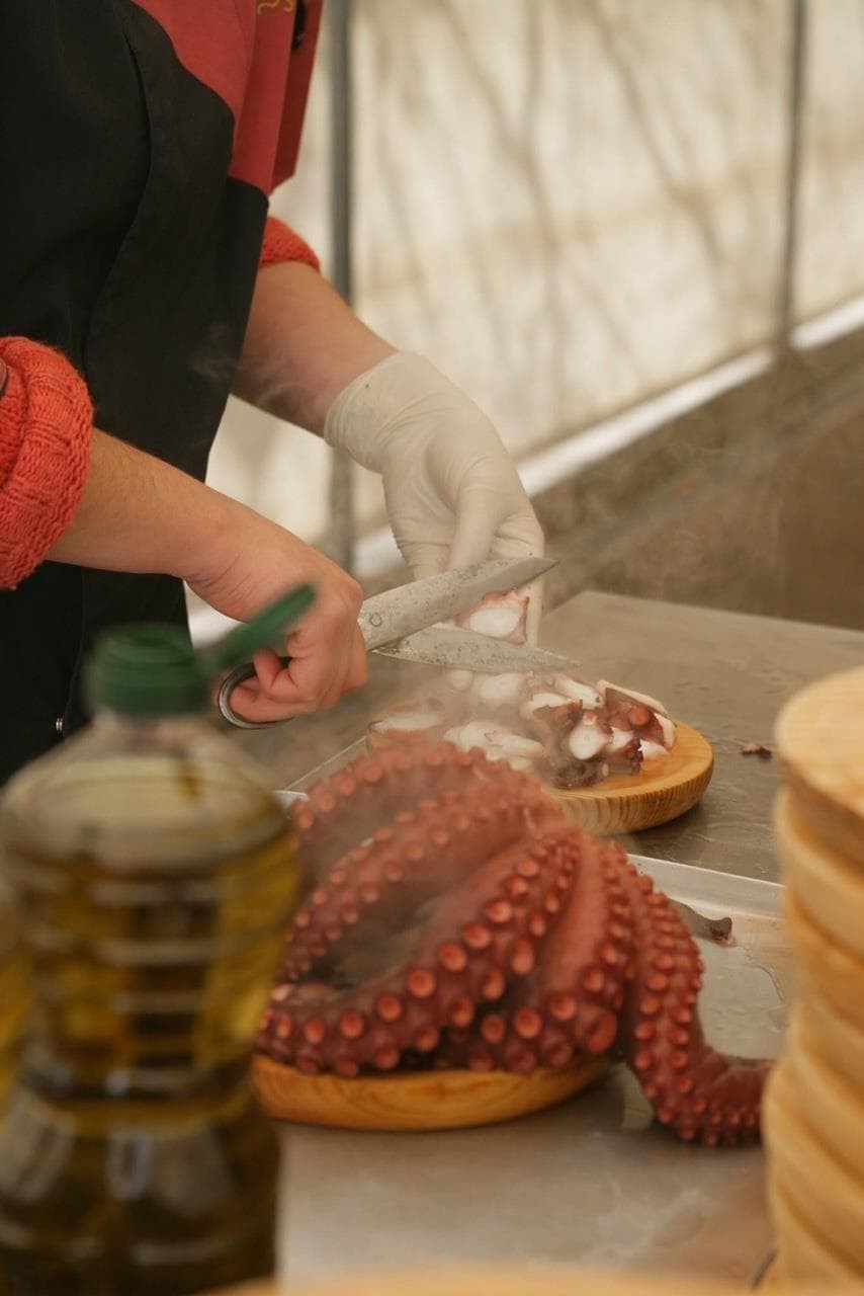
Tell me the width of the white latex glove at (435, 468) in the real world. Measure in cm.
roughly 8.7 cm
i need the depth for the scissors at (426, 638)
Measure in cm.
roughly 141.2 cm
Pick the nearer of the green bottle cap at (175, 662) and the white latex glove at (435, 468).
the green bottle cap
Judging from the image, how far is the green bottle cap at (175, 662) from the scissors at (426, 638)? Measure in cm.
roughly 70.6 cm
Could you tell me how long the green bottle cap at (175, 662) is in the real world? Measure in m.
roughly 0.070 m
